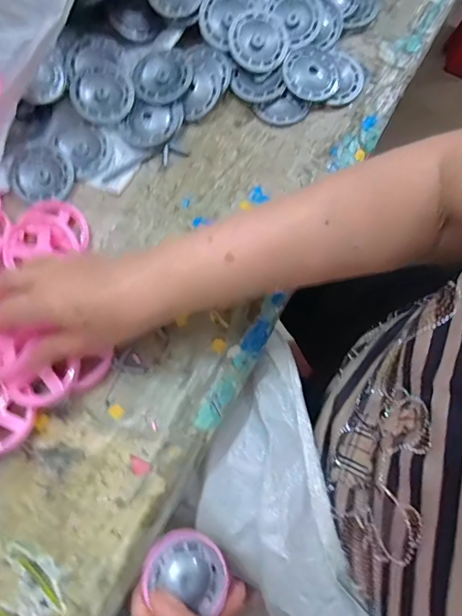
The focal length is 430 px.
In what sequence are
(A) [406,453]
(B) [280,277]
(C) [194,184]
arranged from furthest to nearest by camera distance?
(C) [194,184]
(B) [280,277]
(A) [406,453]

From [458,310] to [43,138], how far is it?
0.374 m

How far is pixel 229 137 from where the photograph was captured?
1.358ft

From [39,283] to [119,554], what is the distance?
0.713ft

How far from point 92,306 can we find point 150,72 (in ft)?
0.842

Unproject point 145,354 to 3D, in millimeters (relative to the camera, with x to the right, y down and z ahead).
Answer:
(-73, 39, 363)

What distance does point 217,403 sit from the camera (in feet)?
1.171

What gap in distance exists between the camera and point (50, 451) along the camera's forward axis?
0.347m

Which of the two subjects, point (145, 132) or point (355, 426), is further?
point (145, 132)

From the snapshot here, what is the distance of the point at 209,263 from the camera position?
10.89 inches

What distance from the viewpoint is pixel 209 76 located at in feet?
1.342

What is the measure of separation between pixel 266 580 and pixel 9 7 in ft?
1.690

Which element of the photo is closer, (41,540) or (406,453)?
(406,453)

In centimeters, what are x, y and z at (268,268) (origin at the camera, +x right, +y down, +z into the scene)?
(2.5, -2.6, 28.6)

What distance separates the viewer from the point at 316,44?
0.431 meters

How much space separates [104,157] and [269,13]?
8.23 inches

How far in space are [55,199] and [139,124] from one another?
0.351 ft

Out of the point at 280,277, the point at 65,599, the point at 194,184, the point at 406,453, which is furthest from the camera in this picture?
the point at 194,184

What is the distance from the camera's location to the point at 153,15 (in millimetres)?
418

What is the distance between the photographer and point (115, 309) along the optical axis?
0.280 metres

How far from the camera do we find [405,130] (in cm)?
126.5

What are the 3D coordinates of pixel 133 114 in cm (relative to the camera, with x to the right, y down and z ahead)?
(-9.3, -18.6, 40.9)
